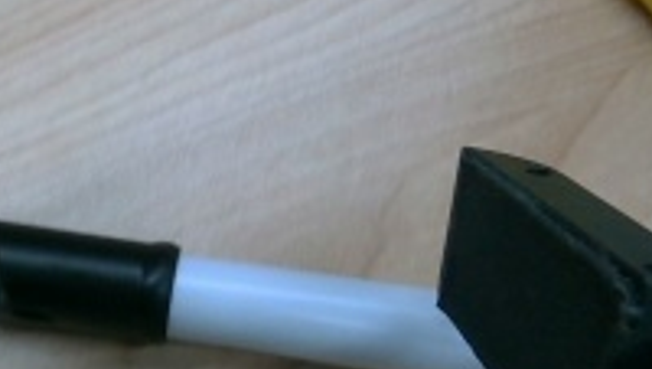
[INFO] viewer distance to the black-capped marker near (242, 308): 11.6 centimeters
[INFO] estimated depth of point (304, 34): 15.2 centimeters
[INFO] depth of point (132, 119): 13.8 centimeters
